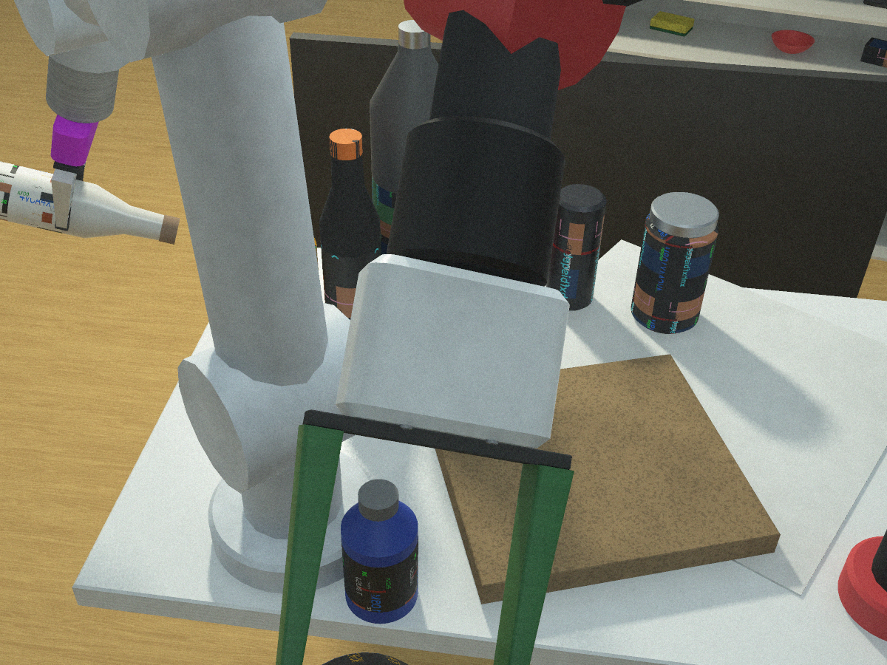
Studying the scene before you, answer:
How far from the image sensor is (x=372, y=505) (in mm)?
734

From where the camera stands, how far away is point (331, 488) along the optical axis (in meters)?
0.373

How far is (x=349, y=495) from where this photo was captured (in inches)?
33.50

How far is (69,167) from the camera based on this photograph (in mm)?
982

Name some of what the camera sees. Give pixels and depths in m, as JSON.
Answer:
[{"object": "box", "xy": [622, 486], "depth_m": 0.875}]

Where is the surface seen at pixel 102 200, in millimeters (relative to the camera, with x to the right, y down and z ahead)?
(-364, -141, 1074)

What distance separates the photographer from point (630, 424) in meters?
0.935

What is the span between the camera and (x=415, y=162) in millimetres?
392

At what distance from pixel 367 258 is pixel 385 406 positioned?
632 millimetres

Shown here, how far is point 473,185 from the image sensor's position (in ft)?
1.237

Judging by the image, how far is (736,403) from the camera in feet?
3.270

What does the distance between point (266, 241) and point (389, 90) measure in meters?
0.350

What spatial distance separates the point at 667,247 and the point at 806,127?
0.427 meters

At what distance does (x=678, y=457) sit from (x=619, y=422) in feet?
0.211

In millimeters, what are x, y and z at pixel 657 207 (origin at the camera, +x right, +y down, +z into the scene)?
(216, -126, 1015)

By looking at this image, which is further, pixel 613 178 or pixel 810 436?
pixel 613 178

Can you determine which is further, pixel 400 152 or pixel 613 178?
pixel 613 178
